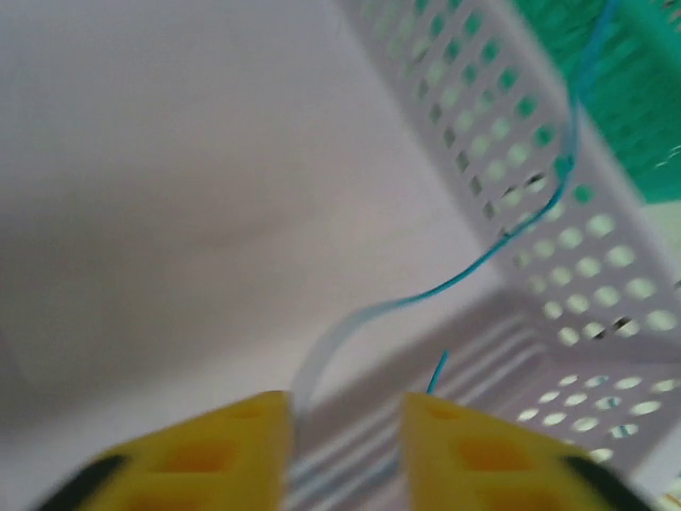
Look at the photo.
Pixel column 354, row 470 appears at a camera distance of 180 millimeters.
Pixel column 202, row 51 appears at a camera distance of 217 millimeters.
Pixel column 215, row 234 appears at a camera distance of 192 millimeters.
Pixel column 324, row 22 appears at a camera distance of 245 millimeters.
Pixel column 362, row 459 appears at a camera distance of 182 millimeters.
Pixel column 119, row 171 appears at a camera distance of 188 millimeters.
